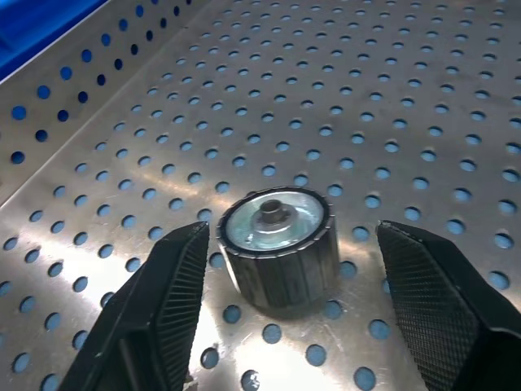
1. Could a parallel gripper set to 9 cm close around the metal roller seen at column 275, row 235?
Yep
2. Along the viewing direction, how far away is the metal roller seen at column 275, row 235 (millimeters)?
I'd estimate 100 mm.
